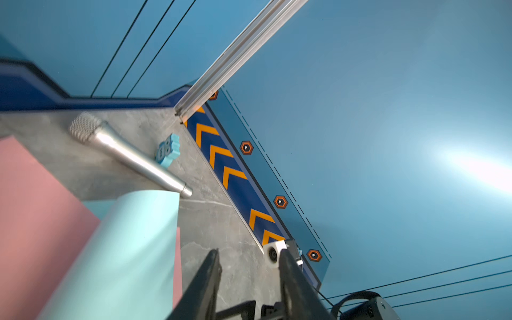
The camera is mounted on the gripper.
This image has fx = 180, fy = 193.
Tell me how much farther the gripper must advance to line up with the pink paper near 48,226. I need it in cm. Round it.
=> It's 10 cm.
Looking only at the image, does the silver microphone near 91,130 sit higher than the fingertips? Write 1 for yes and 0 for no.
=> 1.
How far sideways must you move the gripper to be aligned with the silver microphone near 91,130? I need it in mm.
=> It comes to 253 mm left.
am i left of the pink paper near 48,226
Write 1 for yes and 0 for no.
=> 0
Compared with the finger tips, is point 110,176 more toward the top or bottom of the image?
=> Point 110,176 is nearer the top of the image than the finger tips.
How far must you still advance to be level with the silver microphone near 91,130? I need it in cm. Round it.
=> That'd be 21 cm.
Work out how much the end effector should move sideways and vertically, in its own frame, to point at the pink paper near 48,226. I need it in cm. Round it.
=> It's 26 cm left and 9 cm down.
